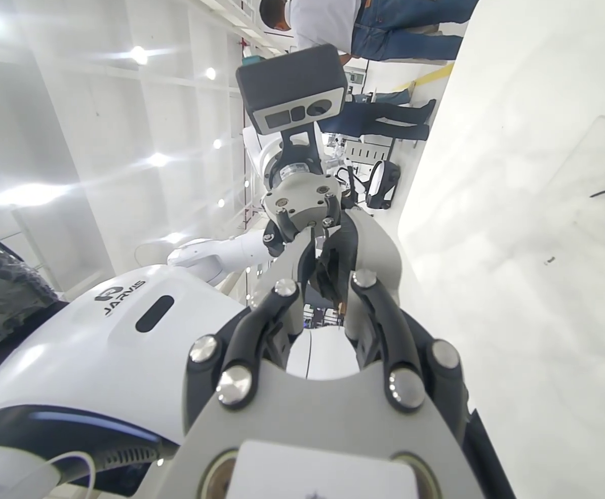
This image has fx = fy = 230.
Prompt: Give me the depth of the point at (162, 125). Answer in a sentence.
Response: The depth of the point at (162, 125) is 6.44 m.

Prompt: How far off is the point at (393, 173) from whoever took this picture? Answer in a sentence.
Response: The depth of the point at (393, 173) is 3.02 m.

Prompt: What's the camera's distance to the point at (107, 99)? Answer in a sentence.
Response: The range from the camera to the point at (107, 99) is 5.51 m.

Prompt: Give the 3D distance separating the point at (170, 218) and the point at (173, 187). Answer in a sentence.
Response: The distance from the point at (170, 218) to the point at (173, 187) is 1.04 m.

Prompt: What depth would a depth sensor at the camera report for the point at (114, 69)? Answer in a sentence.
Response: The estimated depth of the point at (114, 69) from the camera is 5.31 m.

Prompt: Estimate the distance that separates the point at (107, 99) and the point at (162, 125). Answer in a sentence.
Response: The direct distance between the point at (107, 99) and the point at (162, 125) works out to 1.18 m.

